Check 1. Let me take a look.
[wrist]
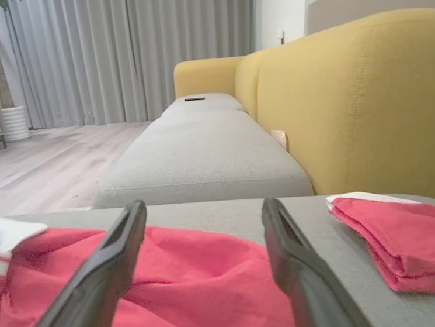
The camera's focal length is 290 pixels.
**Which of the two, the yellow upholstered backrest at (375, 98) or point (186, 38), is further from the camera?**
That would be point (186, 38).

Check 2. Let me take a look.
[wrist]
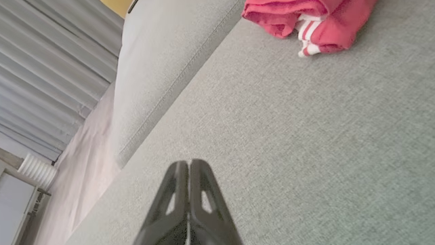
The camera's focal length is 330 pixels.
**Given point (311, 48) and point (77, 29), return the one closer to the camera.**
It's point (311, 48).

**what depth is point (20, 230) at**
It's roughly 250.7 centimetres from the lens.

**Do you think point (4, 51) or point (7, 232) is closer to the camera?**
Looks like point (7, 232).

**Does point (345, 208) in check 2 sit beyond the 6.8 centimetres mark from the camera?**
yes

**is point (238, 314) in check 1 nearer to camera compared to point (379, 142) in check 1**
yes

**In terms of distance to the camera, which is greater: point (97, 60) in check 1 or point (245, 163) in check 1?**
Probably point (97, 60) in check 1.

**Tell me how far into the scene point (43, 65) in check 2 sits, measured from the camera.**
367.6 centimetres.

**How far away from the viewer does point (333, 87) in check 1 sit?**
It's about 65.5 centimetres away.

